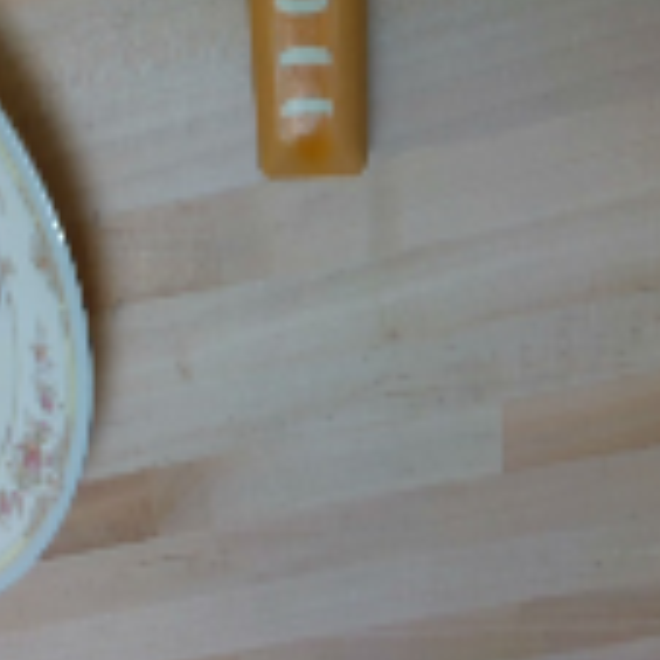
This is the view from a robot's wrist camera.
**Verify: the point @ (306, 67) has smaller depth from the camera than the spot at (183, 604).**
Yes

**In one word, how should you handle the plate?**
Gently

**Say the depth of the spot at (516, 376).**
The camera is 37.6 centimetres from the spot at (516, 376).

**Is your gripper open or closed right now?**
I can't tell, because no pair of gripper jaws is clearly visible in this view.

**Please estimate how far the spot at (213, 172) lies from the point @ (306, 67).**
My estimate is 6.7 centimetres.

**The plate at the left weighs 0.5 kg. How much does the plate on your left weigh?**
The plate weighs 0.5 kg.

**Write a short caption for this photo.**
Part of a floral-patterned plate and the end of an orange object with pale stripes are seen on a light wooden surface.

**Say which is more distant from the camera: the spot at (213, 172) or the spot at (148, 546).**
I'd go with the spot at (148, 546).

